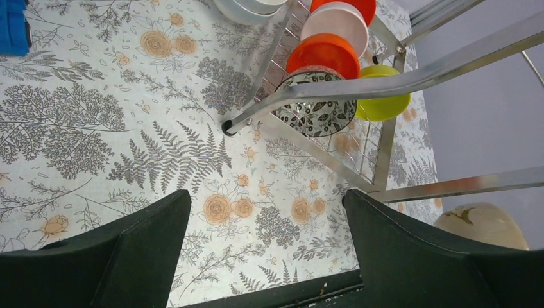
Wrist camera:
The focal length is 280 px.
Q1. After turning this image 90 degrees to the left, is the floral cloth near (x=131, y=79) in the bottom or top half?
A1. bottom

Q2. For the floral cloth near (x=131, y=79) to come early in a sideways sweep across the picture, which side should the sweep start on, right or left?
A2. left

